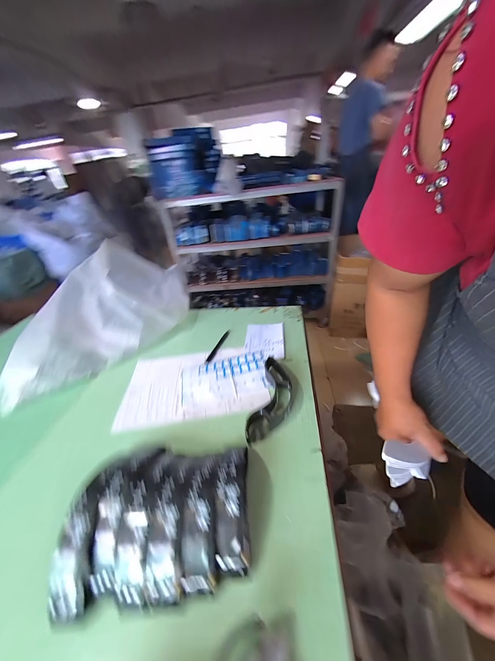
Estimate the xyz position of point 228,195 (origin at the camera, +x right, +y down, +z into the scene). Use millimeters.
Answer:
(-107, -780, 1341)

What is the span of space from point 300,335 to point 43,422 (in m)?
0.658

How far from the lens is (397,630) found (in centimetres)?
38.3

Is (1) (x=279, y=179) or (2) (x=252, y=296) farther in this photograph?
(2) (x=252, y=296)

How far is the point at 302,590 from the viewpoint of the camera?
0.852ft

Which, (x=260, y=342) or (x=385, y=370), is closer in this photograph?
(x=385, y=370)

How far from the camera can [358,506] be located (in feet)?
1.658

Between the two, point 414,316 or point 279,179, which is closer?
point 414,316

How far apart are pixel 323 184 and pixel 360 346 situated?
105.5cm

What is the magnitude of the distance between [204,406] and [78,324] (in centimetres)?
40.2

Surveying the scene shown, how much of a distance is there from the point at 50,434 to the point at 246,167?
4.866ft

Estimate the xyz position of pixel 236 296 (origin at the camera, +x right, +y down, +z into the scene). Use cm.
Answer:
(-9.3, -30.0, 203.5)

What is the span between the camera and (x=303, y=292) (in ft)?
5.907

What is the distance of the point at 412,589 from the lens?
1.407 ft

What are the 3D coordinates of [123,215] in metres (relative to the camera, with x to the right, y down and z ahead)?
(-0.843, -0.782, 1.582)

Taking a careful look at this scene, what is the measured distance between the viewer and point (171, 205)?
146.6 centimetres

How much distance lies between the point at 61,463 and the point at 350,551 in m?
0.631

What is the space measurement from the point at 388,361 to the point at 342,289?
1.248m

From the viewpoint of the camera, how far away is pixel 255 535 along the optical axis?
0.301m

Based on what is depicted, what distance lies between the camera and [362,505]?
504 mm

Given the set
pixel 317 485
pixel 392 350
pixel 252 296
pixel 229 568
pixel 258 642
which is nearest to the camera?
pixel 258 642

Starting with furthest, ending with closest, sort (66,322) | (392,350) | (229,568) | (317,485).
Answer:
(66,322), (392,350), (317,485), (229,568)

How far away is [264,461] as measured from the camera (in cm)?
37.6
